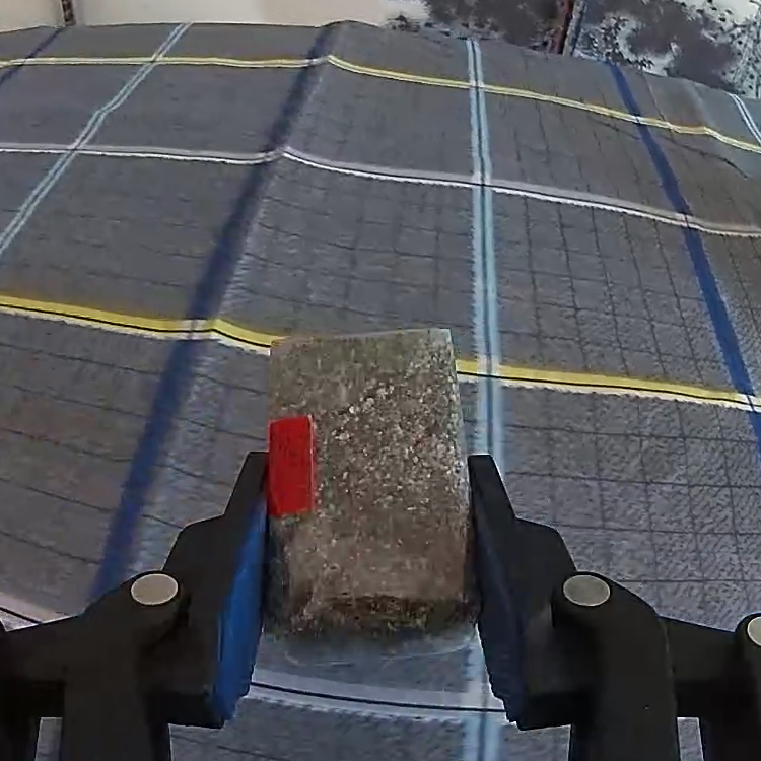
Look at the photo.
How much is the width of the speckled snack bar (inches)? around 1.3 in
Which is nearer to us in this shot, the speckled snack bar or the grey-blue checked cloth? the speckled snack bar
